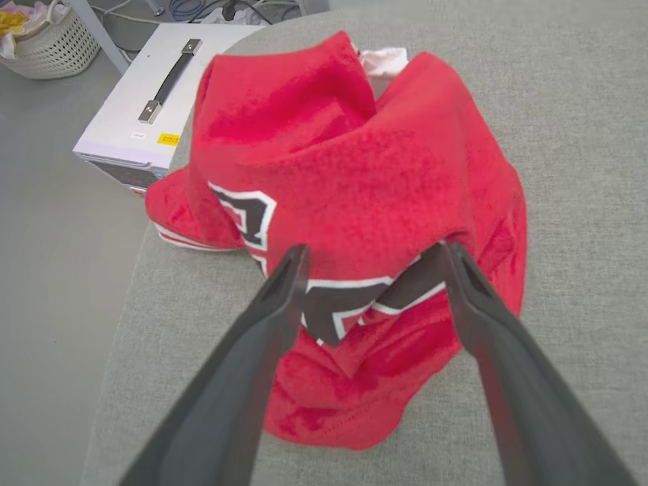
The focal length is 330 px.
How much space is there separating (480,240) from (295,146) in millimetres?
82

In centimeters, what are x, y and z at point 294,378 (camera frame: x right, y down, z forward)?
(-1.3, 6.1, 15.4)

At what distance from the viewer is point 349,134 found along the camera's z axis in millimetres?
104

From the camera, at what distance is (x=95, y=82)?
99.7cm

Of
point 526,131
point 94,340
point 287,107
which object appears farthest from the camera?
point 94,340

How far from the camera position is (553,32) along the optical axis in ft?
0.716

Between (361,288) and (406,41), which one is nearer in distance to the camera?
(361,288)

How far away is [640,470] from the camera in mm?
128

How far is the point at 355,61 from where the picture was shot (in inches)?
4.96

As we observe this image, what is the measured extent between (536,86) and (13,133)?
4.399 feet

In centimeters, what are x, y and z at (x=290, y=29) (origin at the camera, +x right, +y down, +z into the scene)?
(-3.2, -20.8, 31.7)

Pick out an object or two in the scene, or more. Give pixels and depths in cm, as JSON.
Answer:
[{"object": "garment", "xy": [363, 169], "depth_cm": 10.5}]

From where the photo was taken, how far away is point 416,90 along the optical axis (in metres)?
0.138

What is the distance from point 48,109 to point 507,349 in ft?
4.363

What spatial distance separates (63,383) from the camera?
26.67 inches

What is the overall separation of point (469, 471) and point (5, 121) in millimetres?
1441

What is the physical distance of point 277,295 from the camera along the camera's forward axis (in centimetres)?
8.6

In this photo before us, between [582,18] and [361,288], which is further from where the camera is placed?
[582,18]
